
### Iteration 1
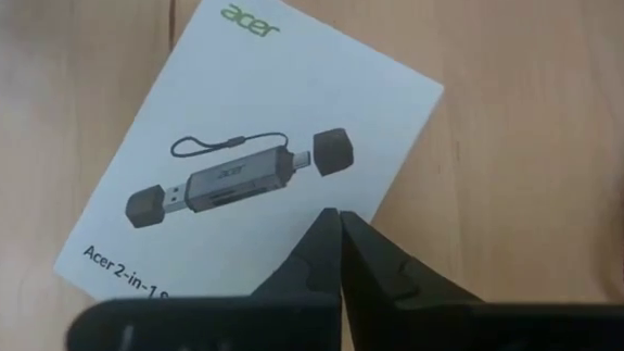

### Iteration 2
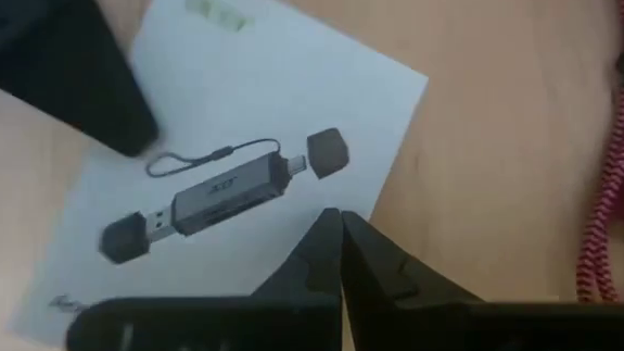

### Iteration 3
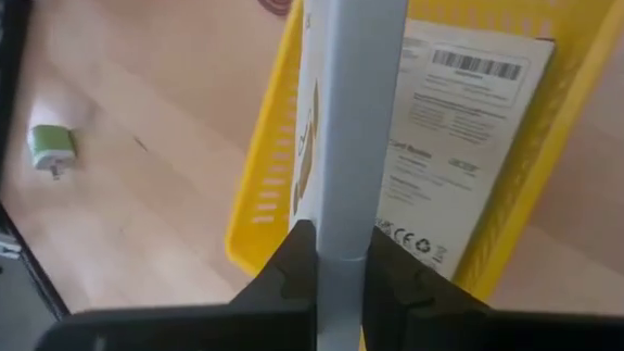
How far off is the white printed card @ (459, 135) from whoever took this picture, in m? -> 0.165 metres.
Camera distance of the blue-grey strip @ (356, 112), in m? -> 0.075 metres.
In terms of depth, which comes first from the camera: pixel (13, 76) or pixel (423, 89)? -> Pixel (423, 89).
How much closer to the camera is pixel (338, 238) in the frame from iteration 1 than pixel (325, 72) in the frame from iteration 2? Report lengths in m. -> 0.028 metres.
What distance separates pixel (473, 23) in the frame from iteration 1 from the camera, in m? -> 0.109 metres.
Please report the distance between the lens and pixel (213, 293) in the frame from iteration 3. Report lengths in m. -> 0.267 metres.
